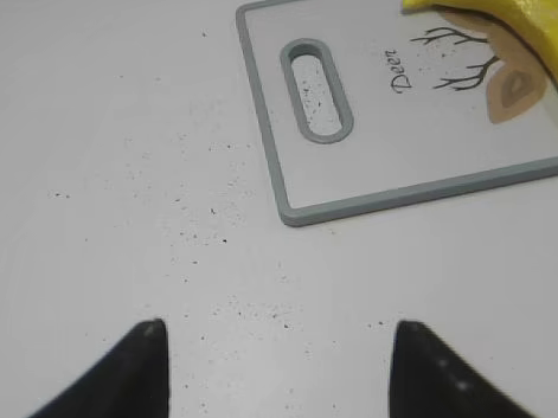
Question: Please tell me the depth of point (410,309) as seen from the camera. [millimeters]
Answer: about 347 mm

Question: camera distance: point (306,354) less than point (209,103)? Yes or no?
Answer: yes

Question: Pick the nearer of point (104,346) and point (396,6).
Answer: point (104,346)

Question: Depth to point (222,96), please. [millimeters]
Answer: about 455 mm

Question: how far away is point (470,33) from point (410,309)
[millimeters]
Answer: about 235 mm

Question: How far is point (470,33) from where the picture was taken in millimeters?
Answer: about 457 mm

